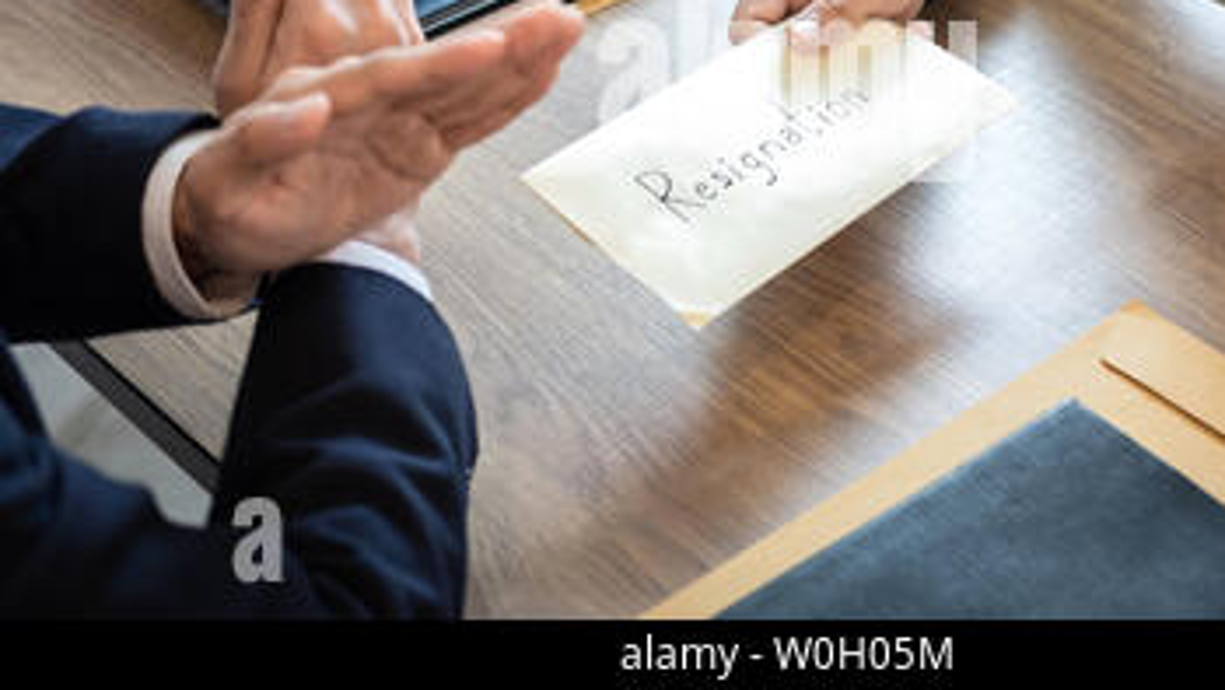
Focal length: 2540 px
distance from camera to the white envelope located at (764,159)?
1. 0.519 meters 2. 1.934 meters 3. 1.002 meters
3.
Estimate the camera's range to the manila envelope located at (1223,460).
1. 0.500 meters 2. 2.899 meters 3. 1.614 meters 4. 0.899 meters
4.
